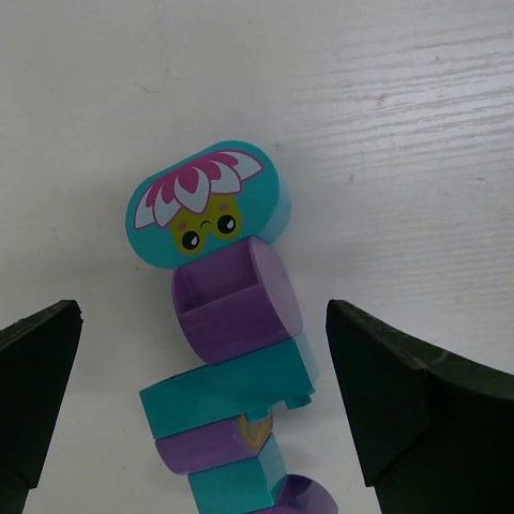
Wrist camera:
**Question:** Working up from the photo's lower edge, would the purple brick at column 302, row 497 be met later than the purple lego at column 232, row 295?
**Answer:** no

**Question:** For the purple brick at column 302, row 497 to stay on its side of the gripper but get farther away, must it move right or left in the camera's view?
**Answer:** right

